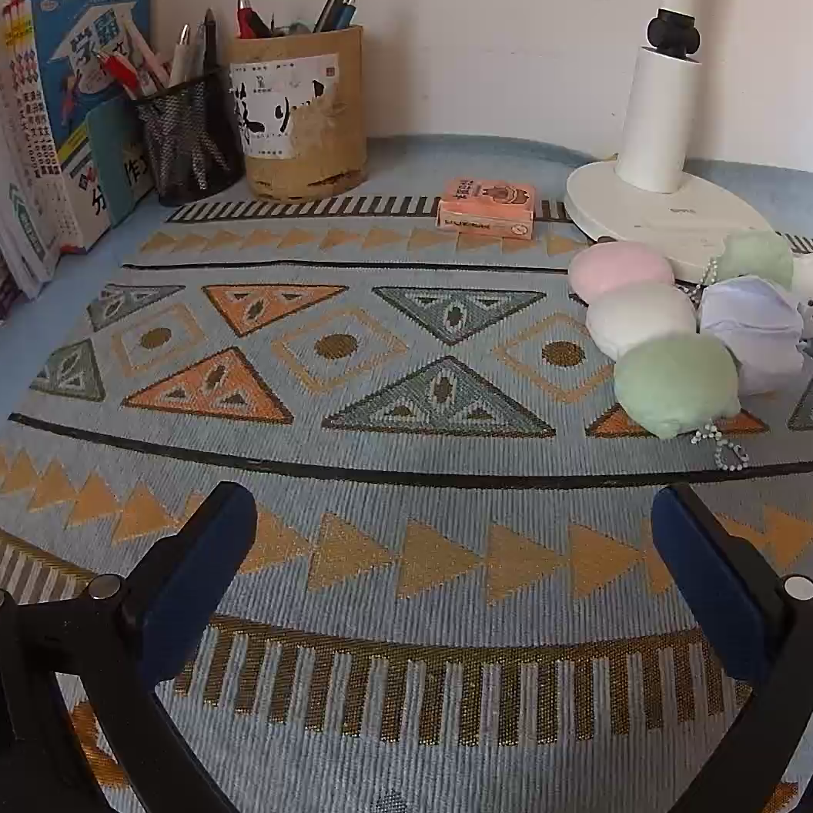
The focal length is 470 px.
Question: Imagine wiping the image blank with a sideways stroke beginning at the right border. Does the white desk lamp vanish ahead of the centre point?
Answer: yes

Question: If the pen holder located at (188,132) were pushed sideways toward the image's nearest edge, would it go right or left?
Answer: left

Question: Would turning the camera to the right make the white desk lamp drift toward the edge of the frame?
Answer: no

